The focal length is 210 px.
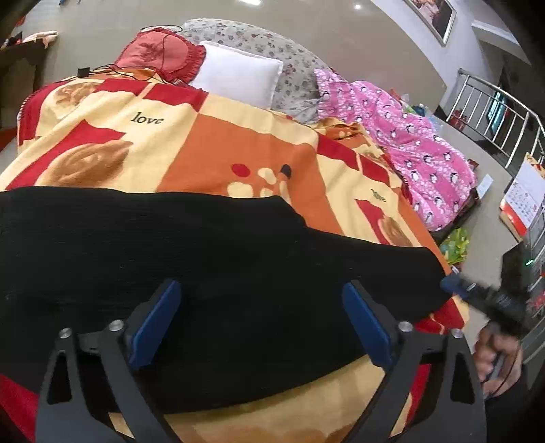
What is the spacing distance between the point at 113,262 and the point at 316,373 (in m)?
0.143

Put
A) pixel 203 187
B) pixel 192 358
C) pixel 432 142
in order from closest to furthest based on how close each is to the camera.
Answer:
pixel 192 358 → pixel 203 187 → pixel 432 142

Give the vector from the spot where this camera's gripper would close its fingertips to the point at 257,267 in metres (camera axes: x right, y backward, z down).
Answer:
(-0.003, -0.009, -0.005)

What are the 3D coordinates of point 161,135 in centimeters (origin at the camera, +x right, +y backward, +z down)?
(-13.3, -24.0, -11.7)

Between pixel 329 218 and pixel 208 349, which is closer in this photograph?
pixel 208 349

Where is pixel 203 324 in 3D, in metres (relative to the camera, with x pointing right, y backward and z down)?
(-0.032, -0.103, 0.056)

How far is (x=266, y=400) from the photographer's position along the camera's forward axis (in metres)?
0.089

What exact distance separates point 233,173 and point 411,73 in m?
2.016

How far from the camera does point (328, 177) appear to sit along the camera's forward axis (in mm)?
355

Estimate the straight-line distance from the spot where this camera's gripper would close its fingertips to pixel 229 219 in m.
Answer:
0.049

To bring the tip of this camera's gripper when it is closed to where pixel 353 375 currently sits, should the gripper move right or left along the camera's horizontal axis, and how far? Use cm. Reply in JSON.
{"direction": "right", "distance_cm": 6.8}

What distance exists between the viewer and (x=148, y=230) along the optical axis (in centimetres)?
12.0

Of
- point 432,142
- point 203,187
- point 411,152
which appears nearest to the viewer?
point 203,187

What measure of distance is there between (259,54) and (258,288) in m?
1.074

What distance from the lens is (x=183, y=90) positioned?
1.008ft

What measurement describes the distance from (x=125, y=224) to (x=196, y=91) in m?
0.317

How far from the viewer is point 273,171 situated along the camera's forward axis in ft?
0.954

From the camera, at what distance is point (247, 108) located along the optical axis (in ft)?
1.175

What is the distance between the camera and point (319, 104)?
0.936 meters

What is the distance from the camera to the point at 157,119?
10.10 inches

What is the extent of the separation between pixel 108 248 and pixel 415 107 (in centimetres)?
176.3

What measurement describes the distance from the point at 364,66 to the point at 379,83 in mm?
212

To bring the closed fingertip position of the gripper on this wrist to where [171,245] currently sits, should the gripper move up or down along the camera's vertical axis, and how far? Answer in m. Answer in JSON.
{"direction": "up", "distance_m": 0.021}

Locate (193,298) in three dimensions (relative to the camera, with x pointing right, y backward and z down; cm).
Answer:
(-3.9, -11.2, 4.4)

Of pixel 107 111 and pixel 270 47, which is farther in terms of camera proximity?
pixel 270 47

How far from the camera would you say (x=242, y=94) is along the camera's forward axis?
0.736m

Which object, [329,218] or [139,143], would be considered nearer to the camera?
[139,143]
